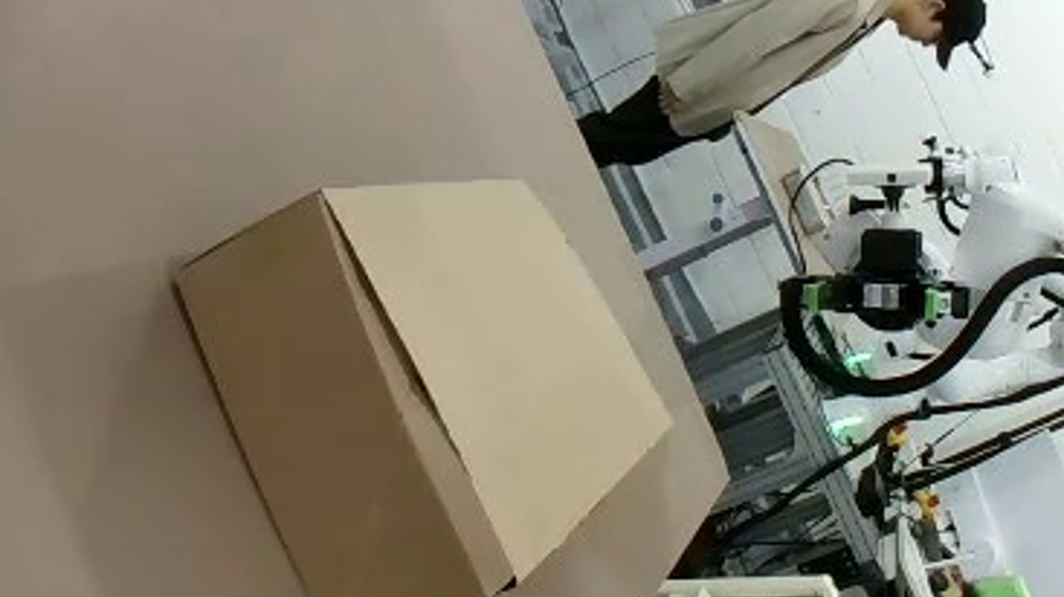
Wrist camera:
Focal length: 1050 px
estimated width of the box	17.7 centimetres
